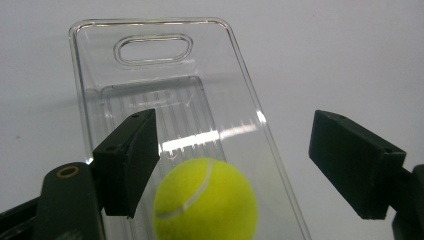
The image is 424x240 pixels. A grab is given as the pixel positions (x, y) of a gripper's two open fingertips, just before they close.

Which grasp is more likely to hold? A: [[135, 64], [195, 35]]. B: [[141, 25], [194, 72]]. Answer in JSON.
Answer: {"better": "B", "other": "finger_hits_object"}

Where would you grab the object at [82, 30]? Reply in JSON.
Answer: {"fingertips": [[64, 51], [108, 103]]}

